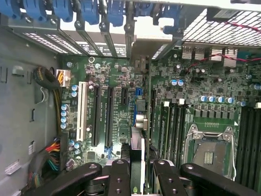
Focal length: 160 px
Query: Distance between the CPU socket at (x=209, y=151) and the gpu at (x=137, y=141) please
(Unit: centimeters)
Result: 16.5 cm
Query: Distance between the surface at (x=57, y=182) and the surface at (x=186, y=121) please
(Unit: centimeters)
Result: 20.5 cm
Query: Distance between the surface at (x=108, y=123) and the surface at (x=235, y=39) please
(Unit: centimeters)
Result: 19.4 cm
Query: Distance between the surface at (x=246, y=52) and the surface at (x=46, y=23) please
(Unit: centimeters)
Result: 25.2 cm
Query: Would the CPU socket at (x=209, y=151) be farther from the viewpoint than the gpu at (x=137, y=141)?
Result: yes
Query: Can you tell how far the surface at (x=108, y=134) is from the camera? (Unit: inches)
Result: 9.5 in
